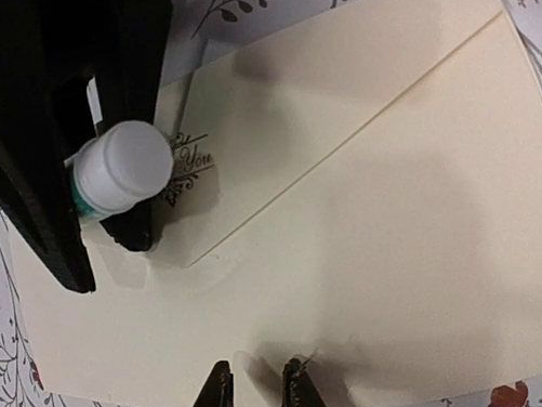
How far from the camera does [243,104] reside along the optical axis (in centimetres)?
10.5

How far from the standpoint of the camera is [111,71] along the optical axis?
3.41 inches

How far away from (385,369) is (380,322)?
0.014m

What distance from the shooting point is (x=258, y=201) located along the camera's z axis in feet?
0.338

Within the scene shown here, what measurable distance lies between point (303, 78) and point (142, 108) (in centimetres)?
4.5

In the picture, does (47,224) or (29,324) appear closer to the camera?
(47,224)

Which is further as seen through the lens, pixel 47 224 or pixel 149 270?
pixel 149 270

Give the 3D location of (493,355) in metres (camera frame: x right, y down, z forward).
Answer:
(0.057, 0.039, 0.078)

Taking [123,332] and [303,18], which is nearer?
[303,18]

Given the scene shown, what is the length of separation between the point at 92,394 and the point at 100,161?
11.8 centimetres

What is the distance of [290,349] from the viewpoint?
98 mm

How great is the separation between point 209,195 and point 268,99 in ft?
0.109

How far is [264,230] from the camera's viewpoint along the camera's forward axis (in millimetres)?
102

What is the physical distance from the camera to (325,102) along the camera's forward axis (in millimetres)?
96

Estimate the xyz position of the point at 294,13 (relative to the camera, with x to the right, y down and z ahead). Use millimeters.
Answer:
(8, -56, 99)

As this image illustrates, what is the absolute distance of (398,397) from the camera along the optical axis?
0.087 m

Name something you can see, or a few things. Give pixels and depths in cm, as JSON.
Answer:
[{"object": "glue stick", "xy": [123, 169], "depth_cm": 7.1}, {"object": "envelope", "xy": [423, 252], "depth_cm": 8.6}]

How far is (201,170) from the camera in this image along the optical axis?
4.33 inches
